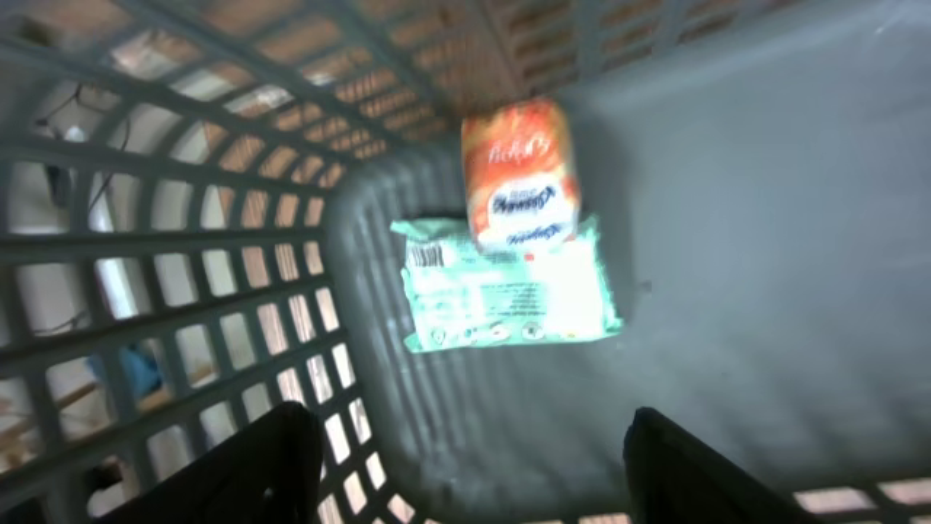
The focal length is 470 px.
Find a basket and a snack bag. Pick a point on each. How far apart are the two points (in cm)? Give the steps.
Basket: at (218, 165), depth ~ 20.7 cm
Snack bag: at (521, 184), depth ~ 22.5 cm
Difference in the image plane ~ 13.5 cm
Depth difference = 22.5 - 20.7 = 1.8 cm
Straight-line distance = sqrt(difference in the image plane**2 + depth difference**2) = sqrt(13.5**2 + 1.8**2) = 13.6 cm
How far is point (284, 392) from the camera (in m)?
0.240
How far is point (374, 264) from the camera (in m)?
0.303
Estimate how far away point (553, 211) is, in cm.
21.7
